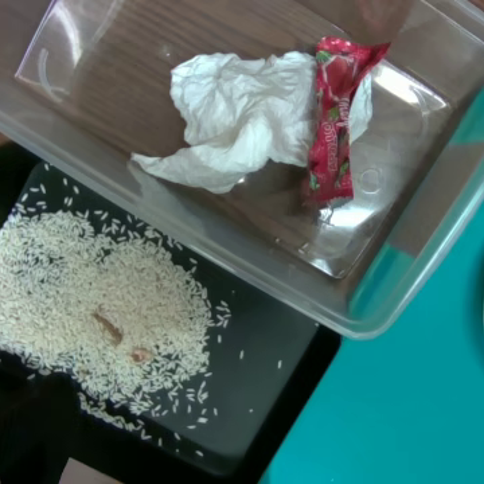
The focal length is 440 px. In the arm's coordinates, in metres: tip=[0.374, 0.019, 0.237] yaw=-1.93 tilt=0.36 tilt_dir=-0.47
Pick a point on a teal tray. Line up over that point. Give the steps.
Teal tray: at (393, 424)
Where the gripper would land: (277, 273)
Offset right in the picture ≈ 0.096 m
Offset up in the picture ≈ -0.137 m
Picture right, in the arm's axes = (cos(yaw), sin(yaw)) = (cos(-1.93), sin(-1.93)) = (-0.352, -0.936)
Picture up, in the arm's axes = (-sin(yaw), cos(yaw)) = (0.936, -0.352)
Move = offset right · picture right + offset up · picture up = 0.096 · (-0.352, -0.936) + (-0.137) · (0.936, -0.352) = (-0.162, -0.042) m
Target = tip + move = (0.374, 0.019) + (-0.162, -0.042) = (0.212, -0.023) m
Distance to move = √((-0.162)² + (-0.042)²) = 0.167 m
Lined up before the move (within 0.02 m)? 0.167 ≥ 0.02, so no
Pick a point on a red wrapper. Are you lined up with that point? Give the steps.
Red wrapper: at (348, 59)
Where the gripper would land: (277, 273)
Offset right in the picture ≈ 0.049 m
Offset up in the picture ≈ 0.139 m
Picture right, in the arm's axes = (cos(yaw), sin(yaw)) = (cos(-1.93), sin(-1.93)) = (-0.352, -0.936)
Picture up, in the arm's axes = (-sin(yaw), cos(yaw)) = (0.936, -0.352)
Move = offset right · picture right + offset up · picture up = 0.049 · (-0.352, -0.936) + 0.139 · (0.936, -0.352) = (0.113, -0.095) m
Target = tip + move = (0.374, 0.019) + (0.113, -0.095) = (0.487, -0.076) m
Distance to move = √(0.113² + (-0.095)²) = 0.148 m
Lined up (within 0.02 m)? 0.148 ≥ 0.02, so no
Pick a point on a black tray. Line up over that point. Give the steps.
Black tray: at (270, 331)
Where the gripper would land: (277, 273)
Offset right in the picture ≈ -0.003 m
Offset up in the picture ≈ -0.059 m
Picture right, in the arm's axes = (cos(yaw), sin(yaw)) = (cos(-1.93), sin(-1.93)) = (-0.352, -0.936)
Picture up, in the arm's axes = (-sin(yaw), cos(yaw)) = (0.936, -0.352)
Move = offset right · picture right + offset up · picture up = -0.003 · (-0.352, -0.936) + (-0.059) · (0.936, -0.352) = (-0.054, 0.024) m
Target = tip + move = (0.374, 0.019) + (-0.054, 0.024) = (0.320, 0.043) m
Distance to move = √((-0.054)² + 0.024²) = 0.059 m
Lined up before the move (within 0.02 m)? 0.059 ≥ 0.02, so no
